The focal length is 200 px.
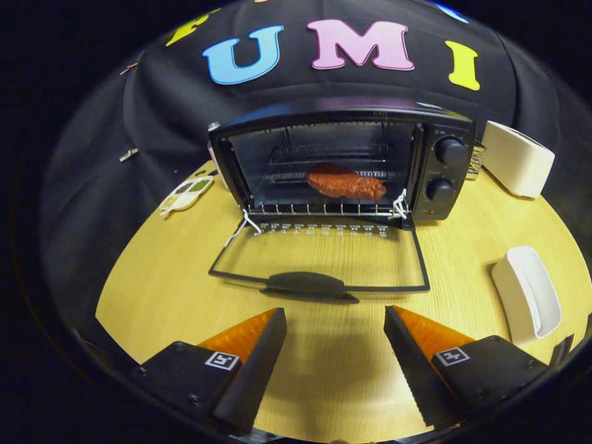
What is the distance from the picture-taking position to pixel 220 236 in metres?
0.35

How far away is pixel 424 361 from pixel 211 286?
0.29 metres

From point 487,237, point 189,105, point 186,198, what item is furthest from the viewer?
point 189,105

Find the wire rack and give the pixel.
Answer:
(326,206)

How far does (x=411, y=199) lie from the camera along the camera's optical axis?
23.2 centimetres

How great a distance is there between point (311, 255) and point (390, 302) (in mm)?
126

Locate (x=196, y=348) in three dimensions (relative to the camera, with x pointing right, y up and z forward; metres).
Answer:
(-0.055, -0.071, 0.074)

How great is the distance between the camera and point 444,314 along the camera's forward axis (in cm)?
15.8

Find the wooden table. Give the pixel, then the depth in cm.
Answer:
(332,370), 15.0 cm

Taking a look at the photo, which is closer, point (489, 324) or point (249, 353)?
point (249, 353)

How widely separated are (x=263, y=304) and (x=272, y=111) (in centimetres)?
28.0

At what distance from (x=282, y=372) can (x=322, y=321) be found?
85 mm

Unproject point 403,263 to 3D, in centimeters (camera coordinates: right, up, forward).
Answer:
(13.4, -6.0, 22.4)

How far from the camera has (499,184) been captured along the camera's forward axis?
29.6cm

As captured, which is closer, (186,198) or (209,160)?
(186,198)

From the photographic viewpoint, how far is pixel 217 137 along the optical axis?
22.3 centimetres

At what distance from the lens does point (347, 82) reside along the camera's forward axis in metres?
0.51

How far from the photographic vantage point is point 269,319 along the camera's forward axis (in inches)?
4.94

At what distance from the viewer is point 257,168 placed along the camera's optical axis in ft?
1.04
